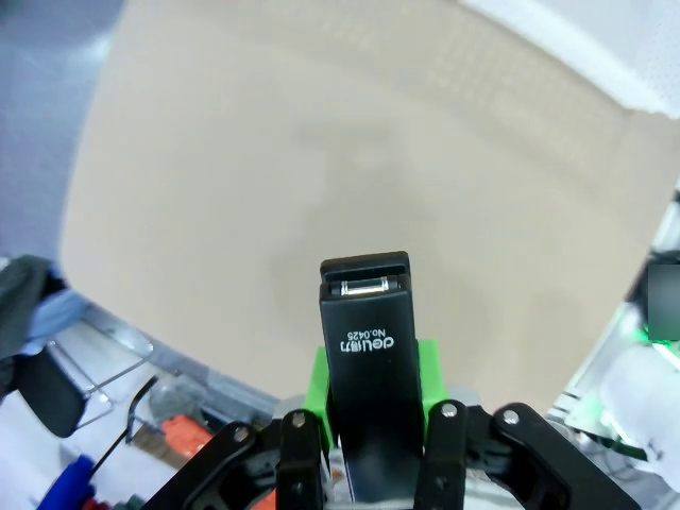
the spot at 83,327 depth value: 1604 millimeters
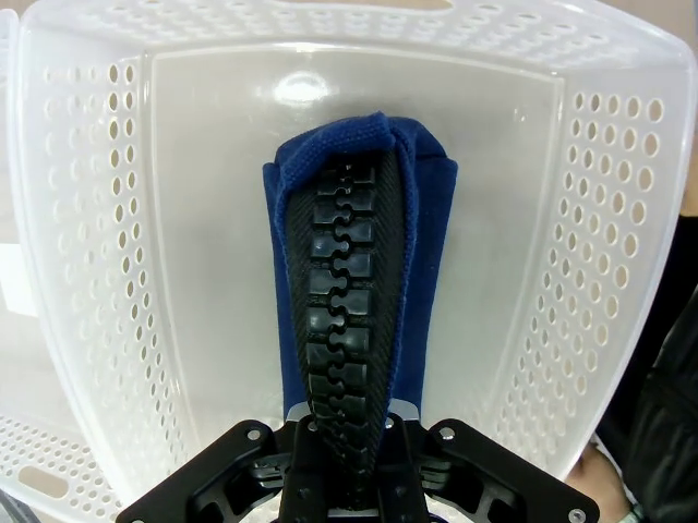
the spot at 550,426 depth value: 155 millimeters
